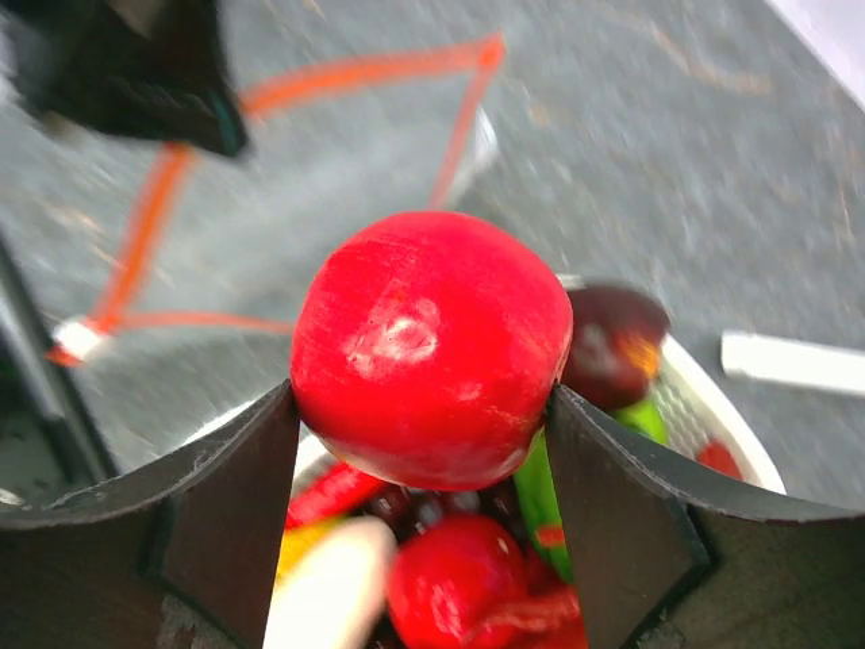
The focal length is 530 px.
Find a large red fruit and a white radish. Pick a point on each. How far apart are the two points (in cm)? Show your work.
Large red fruit: pixel (434, 331), depth ≈ 11.9 cm
White radish: pixel (329, 602), depth ≈ 27.0 cm
Gap across the image ≈ 15.1 cm
Depth gap = 27.0 - 11.9 = 15.1 cm
Total distance = √(gap across the image² + depth gap²) = √(15.1² + 15.1²) = 21.4 cm
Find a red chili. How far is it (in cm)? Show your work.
Pixel: (343, 487)
Opposite edges: (319, 476), (342, 513)
Apparent size = √((342 - 319)² + (513 - 476)²) = 44 px
Physical size ≈ 2.5 cm
Depth = focal length × physical size / apparent size = 530 × 2.5 / 44 = 30.1 cm
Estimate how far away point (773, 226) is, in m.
0.45
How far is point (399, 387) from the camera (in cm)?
11.9
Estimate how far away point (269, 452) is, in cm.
11.8
